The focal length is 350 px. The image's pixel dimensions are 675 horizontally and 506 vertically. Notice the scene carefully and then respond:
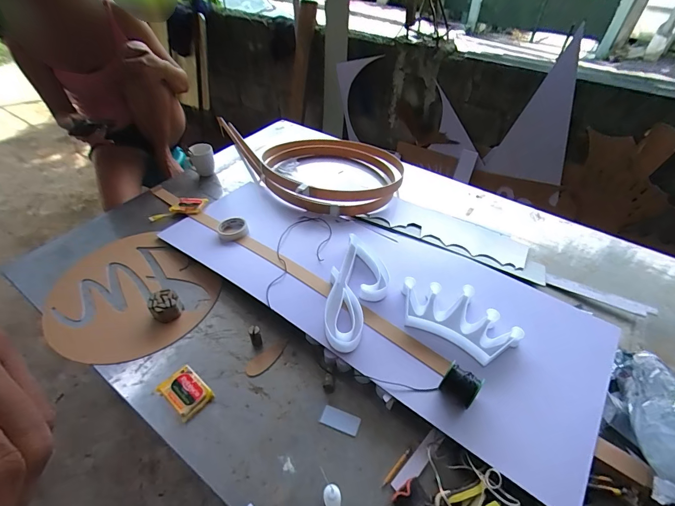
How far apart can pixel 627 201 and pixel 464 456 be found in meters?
1.56

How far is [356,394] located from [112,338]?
0.61 m

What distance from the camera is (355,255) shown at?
967mm

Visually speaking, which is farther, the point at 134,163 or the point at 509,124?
the point at 509,124

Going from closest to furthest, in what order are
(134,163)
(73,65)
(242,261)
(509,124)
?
(242,261)
(73,65)
(134,163)
(509,124)

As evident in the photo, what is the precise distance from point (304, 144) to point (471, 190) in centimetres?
67.0

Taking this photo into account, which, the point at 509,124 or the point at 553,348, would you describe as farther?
the point at 509,124

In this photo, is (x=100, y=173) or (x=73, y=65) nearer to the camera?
(x=73, y=65)

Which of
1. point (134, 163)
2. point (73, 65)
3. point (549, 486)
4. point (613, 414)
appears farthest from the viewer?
point (134, 163)

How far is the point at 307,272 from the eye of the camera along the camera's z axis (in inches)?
36.71

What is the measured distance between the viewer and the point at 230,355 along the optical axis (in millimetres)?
831

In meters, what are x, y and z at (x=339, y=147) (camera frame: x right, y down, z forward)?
(0.009, -0.428, 1.420)

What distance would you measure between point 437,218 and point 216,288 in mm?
745

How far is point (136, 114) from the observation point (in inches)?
46.82

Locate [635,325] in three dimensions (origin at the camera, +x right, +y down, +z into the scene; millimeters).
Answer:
(765, 185, 902)

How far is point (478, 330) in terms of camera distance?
2.700 feet

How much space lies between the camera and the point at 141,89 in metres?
1.12

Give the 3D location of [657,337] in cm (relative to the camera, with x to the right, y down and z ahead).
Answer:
(79.7, 21.1, 87.7)

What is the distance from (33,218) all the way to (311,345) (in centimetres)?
222.2

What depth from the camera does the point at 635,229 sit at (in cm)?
163.7

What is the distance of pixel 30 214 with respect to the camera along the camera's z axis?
209.5 cm

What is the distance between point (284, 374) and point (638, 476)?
0.69 m

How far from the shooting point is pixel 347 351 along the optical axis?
77.1 centimetres
